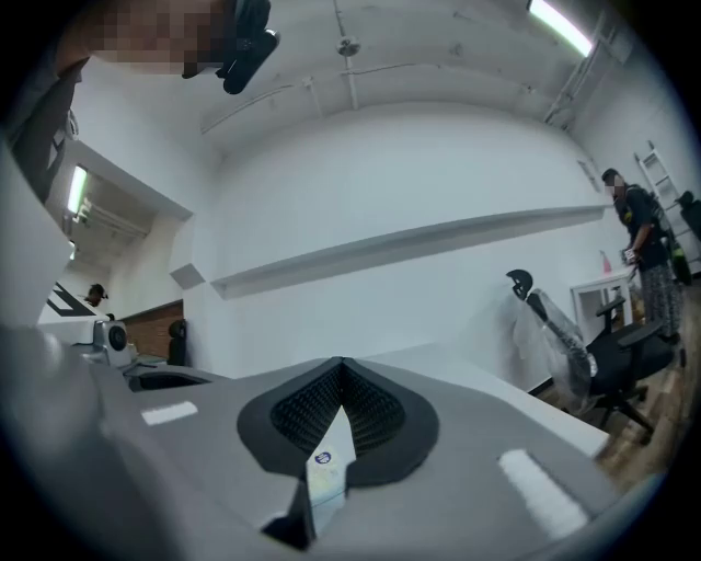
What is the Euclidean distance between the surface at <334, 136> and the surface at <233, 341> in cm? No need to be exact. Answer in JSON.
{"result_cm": 206}
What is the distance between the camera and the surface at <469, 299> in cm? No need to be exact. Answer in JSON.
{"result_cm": 96}
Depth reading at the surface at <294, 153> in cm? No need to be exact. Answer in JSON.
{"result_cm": 129}
